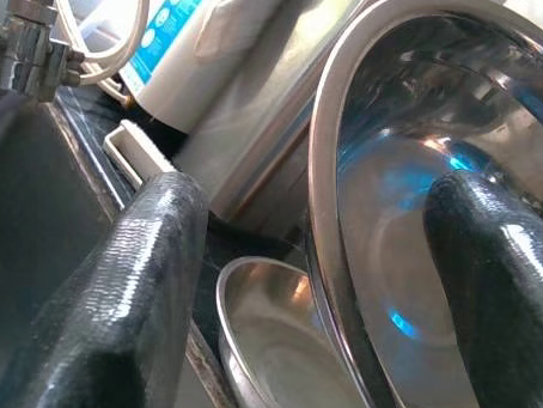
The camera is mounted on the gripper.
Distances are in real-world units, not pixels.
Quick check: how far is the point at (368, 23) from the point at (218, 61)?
30.8 centimetres
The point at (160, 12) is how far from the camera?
45.0 centimetres
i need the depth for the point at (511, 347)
6.7 centimetres
